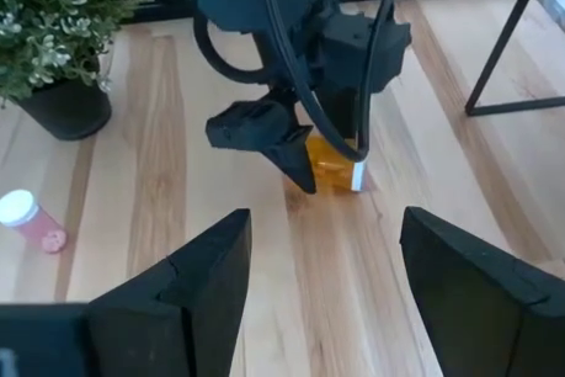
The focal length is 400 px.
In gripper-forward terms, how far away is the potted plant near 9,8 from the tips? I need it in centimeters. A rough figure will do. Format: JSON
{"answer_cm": 19}

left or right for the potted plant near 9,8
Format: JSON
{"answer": "left"}

